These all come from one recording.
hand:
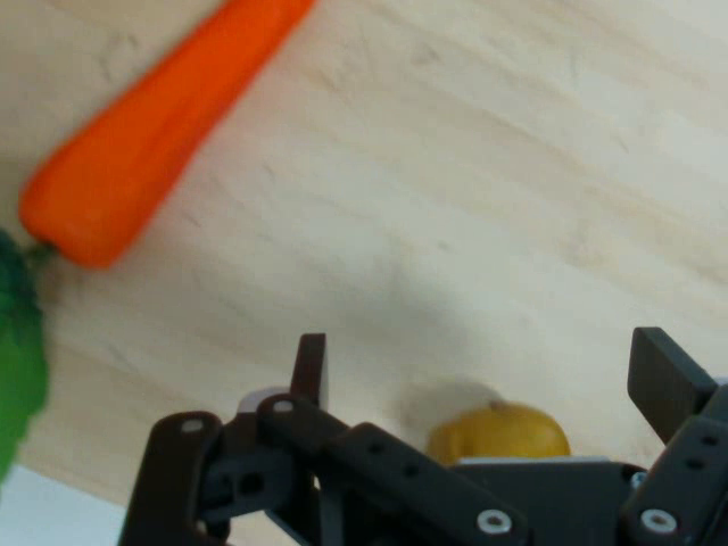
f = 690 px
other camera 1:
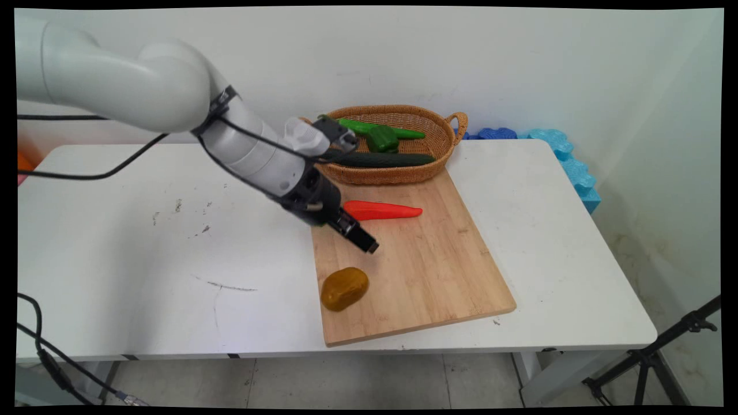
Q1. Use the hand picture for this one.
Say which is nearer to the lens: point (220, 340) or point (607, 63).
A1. Point (220, 340).

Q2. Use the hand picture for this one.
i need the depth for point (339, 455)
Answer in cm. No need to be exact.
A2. 11cm.

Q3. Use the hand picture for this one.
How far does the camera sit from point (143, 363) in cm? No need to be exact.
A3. 27cm.

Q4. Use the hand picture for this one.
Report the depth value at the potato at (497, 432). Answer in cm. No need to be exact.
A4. 24cm.

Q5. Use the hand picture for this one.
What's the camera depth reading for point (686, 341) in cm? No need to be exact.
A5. 32cm.

